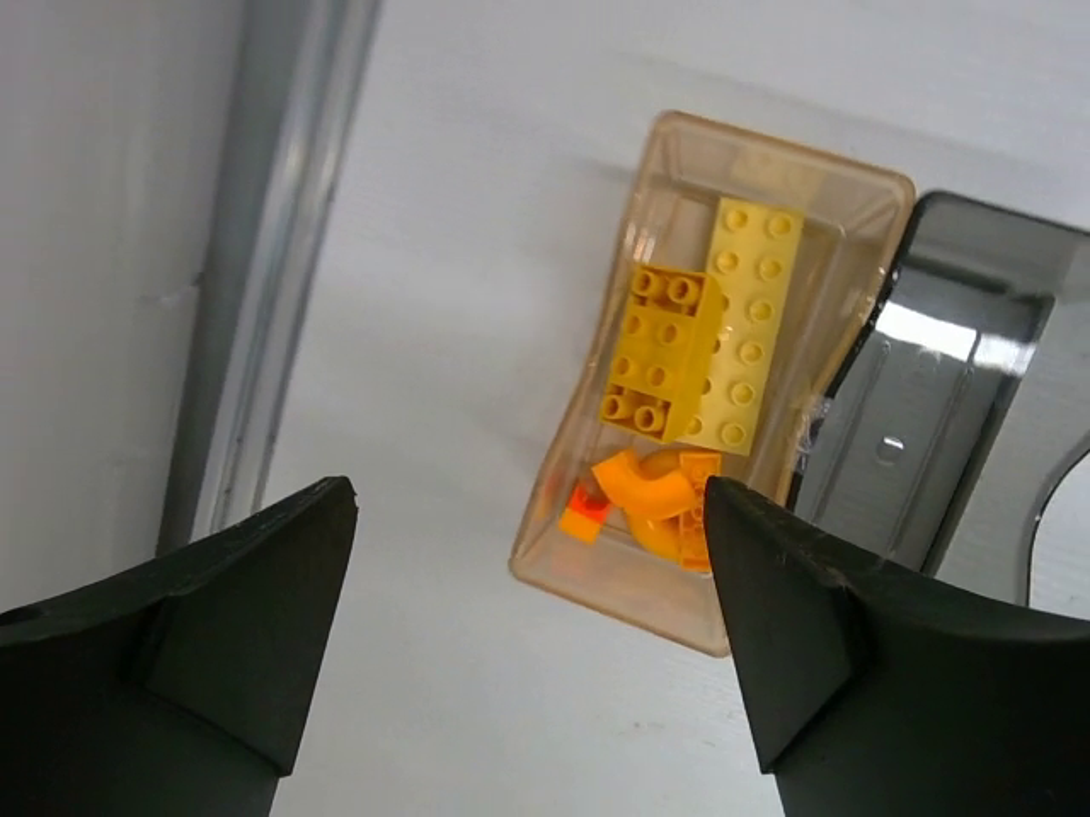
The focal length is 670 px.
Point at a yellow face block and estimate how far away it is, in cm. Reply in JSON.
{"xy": [755, 237], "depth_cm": 25.0}
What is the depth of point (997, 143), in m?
0.243
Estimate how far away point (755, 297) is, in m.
0.252
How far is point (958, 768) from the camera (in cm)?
6.1
